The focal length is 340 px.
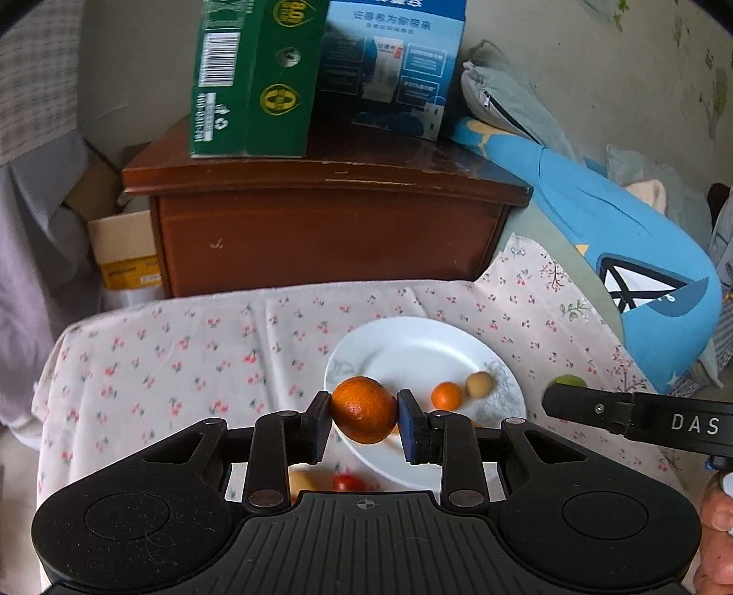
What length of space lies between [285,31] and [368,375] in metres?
0.331

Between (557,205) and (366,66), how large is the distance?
37.0 centimetres

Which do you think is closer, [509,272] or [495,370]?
[495,370]

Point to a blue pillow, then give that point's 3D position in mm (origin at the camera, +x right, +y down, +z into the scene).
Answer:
(618, 256), at (276, -67, 299)

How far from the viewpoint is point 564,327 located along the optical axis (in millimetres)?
374

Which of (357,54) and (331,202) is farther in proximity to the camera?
(357,54)

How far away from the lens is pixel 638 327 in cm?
27.8

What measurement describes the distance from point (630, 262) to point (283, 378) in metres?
0.381

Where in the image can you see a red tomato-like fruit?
(346, 481)

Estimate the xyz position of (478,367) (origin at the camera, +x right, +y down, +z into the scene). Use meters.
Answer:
(0.121, 0.055, 0.359)

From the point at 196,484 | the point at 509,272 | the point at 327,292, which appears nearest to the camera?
the point at 196,484

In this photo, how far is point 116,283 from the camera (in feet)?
1.451

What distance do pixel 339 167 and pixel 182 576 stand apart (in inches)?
13.11

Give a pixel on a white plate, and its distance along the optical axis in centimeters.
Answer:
(412, 347), 36.9 centimeters

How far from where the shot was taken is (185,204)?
0.297 metres

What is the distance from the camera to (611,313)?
31.1 cm

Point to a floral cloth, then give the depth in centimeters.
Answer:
[183,361], 30.2 centimeters

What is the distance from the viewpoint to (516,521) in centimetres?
5.1

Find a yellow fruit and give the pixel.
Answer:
[300,482]

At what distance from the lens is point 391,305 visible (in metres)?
0.426

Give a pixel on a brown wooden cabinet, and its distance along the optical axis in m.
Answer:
(320, 219), 0.362 m

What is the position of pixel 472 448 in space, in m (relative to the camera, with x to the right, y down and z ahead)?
(0.027, 0.034, 0.081)

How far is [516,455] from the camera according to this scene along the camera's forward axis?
77 millimetres
